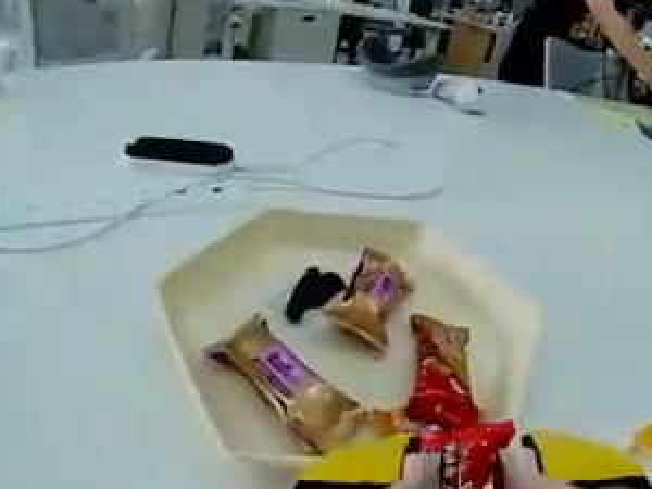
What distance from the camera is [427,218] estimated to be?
0.41 meters

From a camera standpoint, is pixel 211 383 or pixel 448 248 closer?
pixel 211 383

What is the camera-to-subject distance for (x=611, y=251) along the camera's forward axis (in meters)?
0.39

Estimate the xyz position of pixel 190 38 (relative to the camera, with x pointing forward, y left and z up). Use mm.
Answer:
(2080, 737, 986)

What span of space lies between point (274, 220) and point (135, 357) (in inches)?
5.28

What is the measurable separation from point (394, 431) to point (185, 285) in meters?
0.14

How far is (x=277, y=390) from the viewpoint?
20.6cm

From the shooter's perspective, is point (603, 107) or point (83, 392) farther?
point (603, 107)

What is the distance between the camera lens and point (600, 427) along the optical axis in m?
0.21

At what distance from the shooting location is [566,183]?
0.53 m

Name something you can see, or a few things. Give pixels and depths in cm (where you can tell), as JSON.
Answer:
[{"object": "red-wrapped candy", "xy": [461, 472], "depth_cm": 10.6}, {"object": "cream hexagonal tray", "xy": [218, 279], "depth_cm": 27.8}, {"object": "white table", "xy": [11, 398]}]

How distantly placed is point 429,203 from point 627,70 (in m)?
1.44

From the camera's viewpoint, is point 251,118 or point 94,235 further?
point 251,118

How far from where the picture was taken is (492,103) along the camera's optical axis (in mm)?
857

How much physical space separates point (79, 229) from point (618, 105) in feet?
4.81

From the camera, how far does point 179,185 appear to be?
0.41 metres

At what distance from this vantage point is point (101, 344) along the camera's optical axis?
9.50 inches

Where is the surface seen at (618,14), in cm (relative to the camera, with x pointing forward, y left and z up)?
(110.4, -88.2, 74.3)
